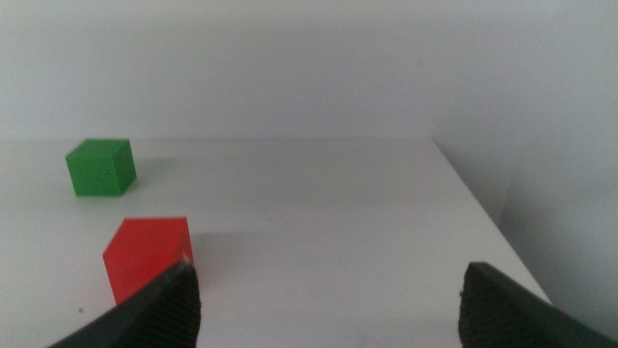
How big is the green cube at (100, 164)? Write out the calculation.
Real size ≈ 6.6 cm
Edge pixels: (100, 139), (100, 195)
Apparent size = 195 − 139 = 56 px
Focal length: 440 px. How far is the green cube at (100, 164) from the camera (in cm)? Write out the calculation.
Depth = focal length × real size ÷ apparent size = 440 × 6.6 ÷ 56 = 51.9 cm
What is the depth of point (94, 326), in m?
0.08
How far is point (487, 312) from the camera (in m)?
0.10
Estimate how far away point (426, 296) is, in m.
0.36
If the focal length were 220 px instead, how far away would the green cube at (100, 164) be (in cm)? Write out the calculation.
Depth = focal length × real size ÷ apparent size = 220 × 6.6 ÷ 56 = 25.9 cm
